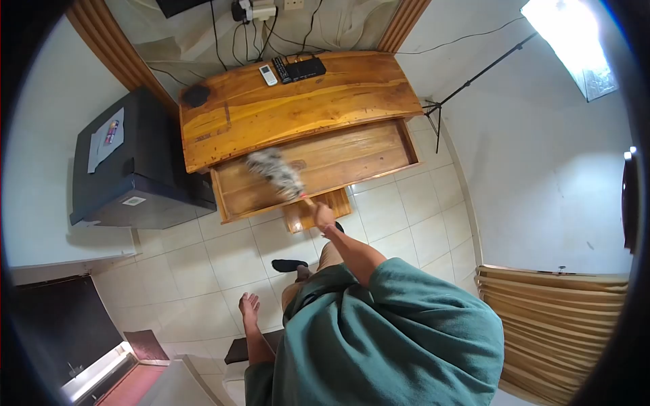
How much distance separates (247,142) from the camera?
30.87 inches

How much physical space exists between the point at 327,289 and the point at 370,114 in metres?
0.770

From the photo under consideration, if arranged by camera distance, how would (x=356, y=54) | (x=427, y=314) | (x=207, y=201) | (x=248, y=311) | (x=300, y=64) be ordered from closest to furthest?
(x=427, y=314) < (x=248, y=311) < (x=300, y=64) < (x=356, y=54) < (x=207, y=201)

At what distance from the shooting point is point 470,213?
177.6cm

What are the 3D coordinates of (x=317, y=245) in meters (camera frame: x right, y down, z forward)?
(-0.032, 0.323, 1.509)

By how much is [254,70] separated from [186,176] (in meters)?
0.696

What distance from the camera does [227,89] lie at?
0.779m

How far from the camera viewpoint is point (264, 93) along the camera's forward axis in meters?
0.810

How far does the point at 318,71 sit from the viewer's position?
0.843 meters

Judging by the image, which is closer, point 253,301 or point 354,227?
point 253,301

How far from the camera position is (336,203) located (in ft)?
3.898

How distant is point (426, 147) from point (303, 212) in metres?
1.485

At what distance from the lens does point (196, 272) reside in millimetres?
1313

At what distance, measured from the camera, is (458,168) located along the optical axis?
1808 mm

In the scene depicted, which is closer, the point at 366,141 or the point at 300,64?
the point at 300,64

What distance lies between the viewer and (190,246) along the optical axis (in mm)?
1339

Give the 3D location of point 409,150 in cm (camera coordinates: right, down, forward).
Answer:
(46.5, -27.3, 101.4)

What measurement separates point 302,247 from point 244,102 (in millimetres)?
1027

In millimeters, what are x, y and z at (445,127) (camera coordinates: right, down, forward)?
(1249, -749, 1731)

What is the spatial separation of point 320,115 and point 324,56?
1.174ft

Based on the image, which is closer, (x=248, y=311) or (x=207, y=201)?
(x=248, y=311)

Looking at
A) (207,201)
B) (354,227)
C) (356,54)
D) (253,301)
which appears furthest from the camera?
(354,227)

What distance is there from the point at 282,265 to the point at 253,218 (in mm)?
406
